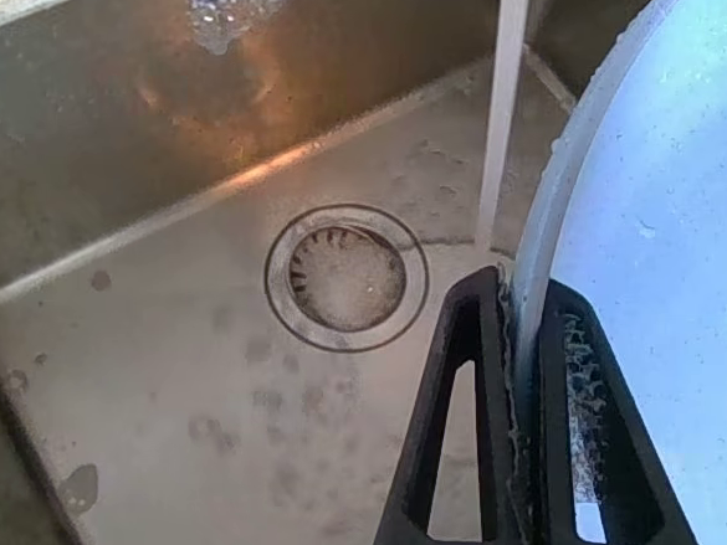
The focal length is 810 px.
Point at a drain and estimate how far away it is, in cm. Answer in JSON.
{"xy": [346, 260], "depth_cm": 58.7}
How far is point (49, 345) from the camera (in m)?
0.536
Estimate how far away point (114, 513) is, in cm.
50.3
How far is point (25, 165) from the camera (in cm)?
46.8
